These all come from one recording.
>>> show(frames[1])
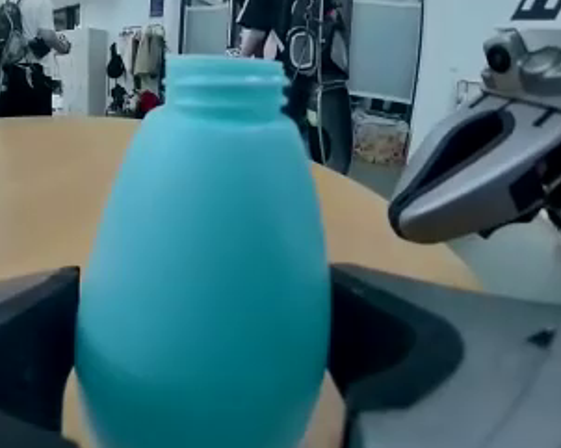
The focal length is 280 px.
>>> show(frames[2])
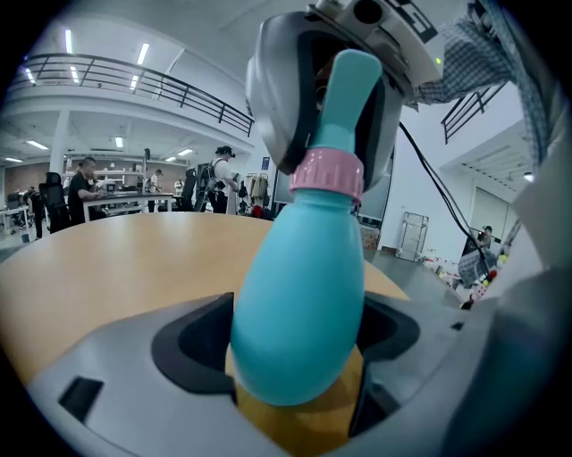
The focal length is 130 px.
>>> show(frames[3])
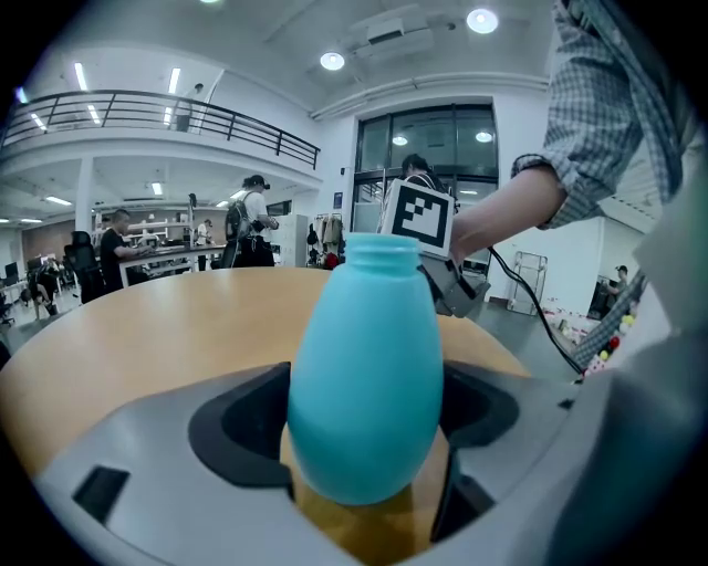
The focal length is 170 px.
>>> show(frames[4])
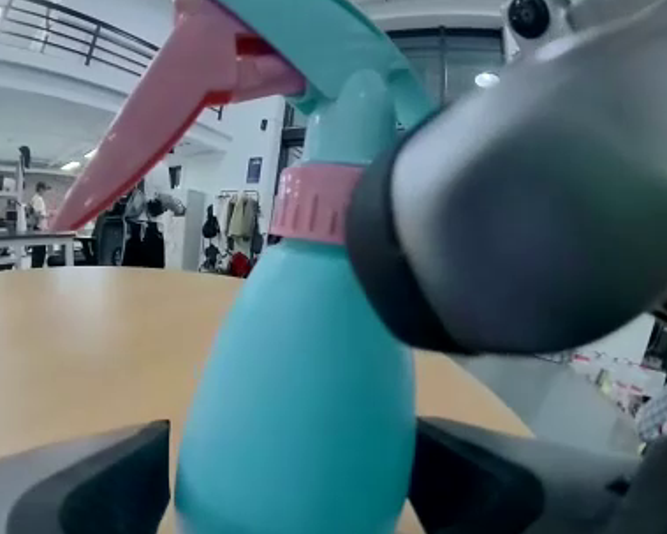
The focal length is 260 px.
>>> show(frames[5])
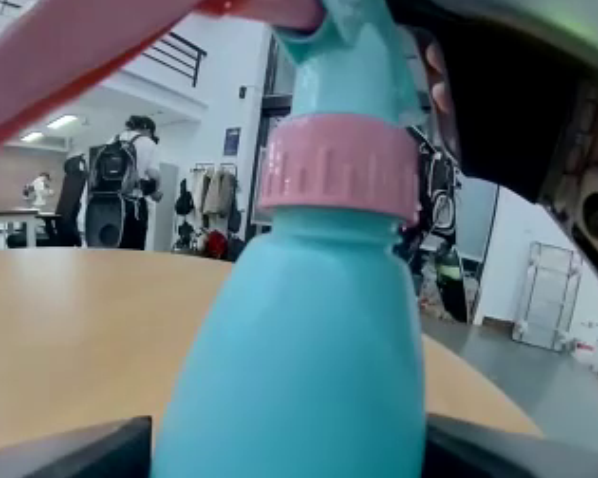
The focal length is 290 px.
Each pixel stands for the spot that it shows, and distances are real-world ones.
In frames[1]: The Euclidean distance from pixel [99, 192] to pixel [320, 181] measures 30.8 centimeters.
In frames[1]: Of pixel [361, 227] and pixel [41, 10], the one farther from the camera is pixel [41, 10].
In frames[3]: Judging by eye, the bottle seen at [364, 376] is 5.8 centimeters from the camera.
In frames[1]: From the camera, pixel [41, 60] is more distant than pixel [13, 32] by 24.2 centimeters.
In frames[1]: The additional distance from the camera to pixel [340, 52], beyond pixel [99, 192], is 107.1 centimeters.
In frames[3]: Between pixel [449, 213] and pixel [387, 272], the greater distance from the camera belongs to pixel [449, 213].
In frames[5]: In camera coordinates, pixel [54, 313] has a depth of 23.7 centimeters.
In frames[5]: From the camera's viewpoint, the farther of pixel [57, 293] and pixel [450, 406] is pixel [57, 293].
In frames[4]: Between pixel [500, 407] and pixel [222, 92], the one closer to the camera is pixel [222, 92].
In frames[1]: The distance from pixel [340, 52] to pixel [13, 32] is 178.6 centimeters.
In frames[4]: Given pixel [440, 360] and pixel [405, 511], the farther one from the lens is pixel [440, 360].
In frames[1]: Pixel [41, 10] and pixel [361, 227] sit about 179.7 centimeters from each other.
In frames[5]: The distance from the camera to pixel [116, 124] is 420.8 centimeters.
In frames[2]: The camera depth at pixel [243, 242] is 34.4 centimeters.
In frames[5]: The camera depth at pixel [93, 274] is 40.4 centimeters.
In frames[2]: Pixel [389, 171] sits 242.2 centimeters from the camera.
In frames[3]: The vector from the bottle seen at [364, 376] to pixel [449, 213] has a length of 16.2 centimeters.
